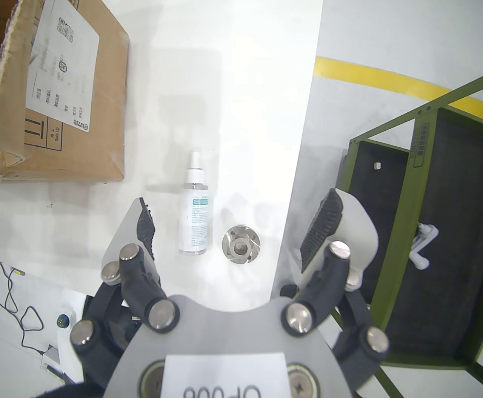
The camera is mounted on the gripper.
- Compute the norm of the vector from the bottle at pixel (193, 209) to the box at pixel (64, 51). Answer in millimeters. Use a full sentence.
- The vector from the bottle at pixel (193, 209) to the box at pixel (64, 51) has a length of 219 mm.
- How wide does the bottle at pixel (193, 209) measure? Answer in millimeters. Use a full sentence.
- From the image, the width of the bottle at pixel (193, 209) is estimated at 36 mm.
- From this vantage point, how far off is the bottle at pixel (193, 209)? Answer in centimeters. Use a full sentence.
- The bottle at pixel (193, 209) has a depth from the camera of 24.4 cm.
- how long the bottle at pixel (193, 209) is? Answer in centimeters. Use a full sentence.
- Measured end to end, the bottle at pixel (193, 209) is approximately 14.4 cm.
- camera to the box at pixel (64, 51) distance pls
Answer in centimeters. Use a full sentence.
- Relative to the camera, the box at pixel (64, 51) sits at a depth of 16.7 cm.
